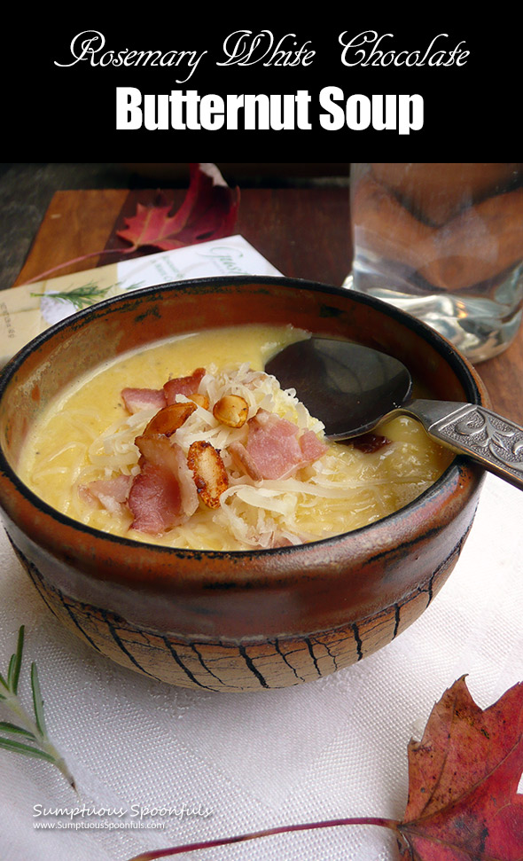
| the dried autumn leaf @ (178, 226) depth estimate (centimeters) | 56.5 |
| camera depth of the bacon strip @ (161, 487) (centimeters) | 33.0 |
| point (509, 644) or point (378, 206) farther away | point (378, 206) |
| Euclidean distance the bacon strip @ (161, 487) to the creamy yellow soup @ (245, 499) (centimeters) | 2.4 |
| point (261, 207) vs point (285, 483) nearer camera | point (285, 483) |
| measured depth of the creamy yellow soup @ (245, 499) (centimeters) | 32.6 |
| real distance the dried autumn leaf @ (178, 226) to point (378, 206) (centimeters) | 13.8 |
